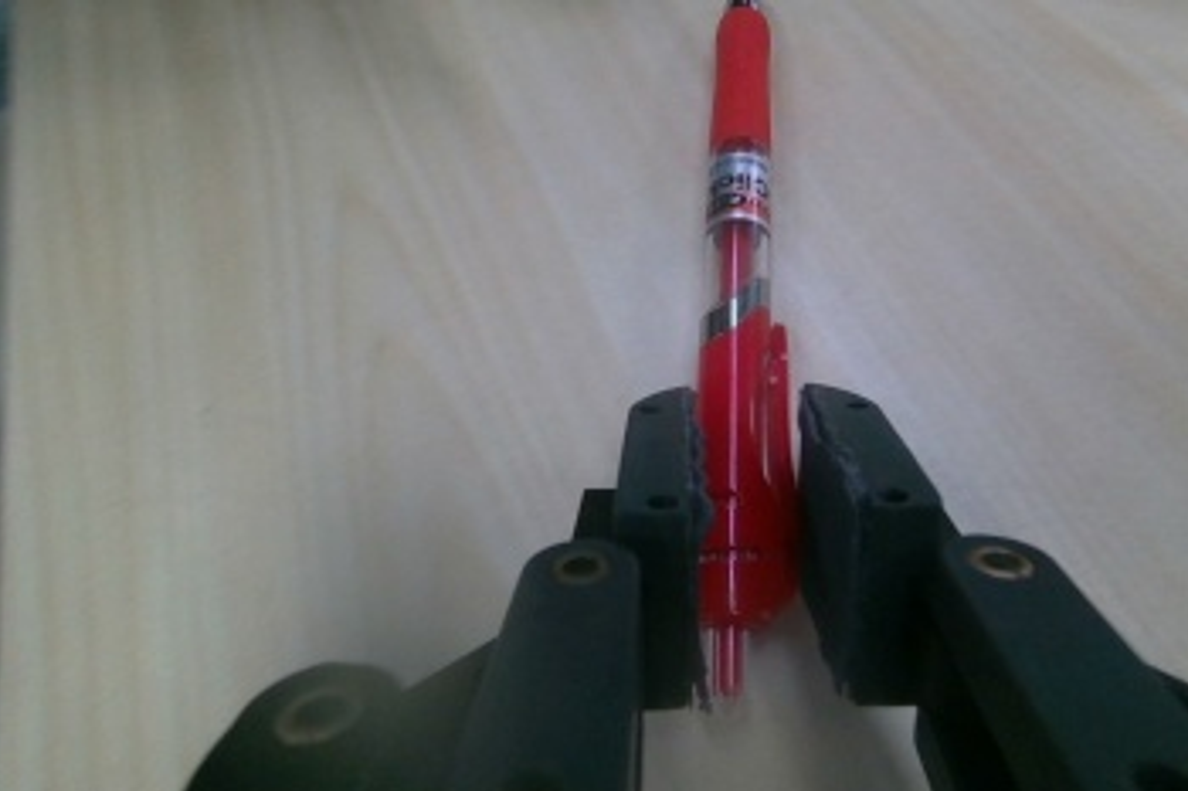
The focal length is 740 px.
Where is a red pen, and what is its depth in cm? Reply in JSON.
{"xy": [748, 551], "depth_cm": 9.1}
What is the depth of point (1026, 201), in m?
0.138
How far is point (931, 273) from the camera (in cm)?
13.3
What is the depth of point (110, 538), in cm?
12.1
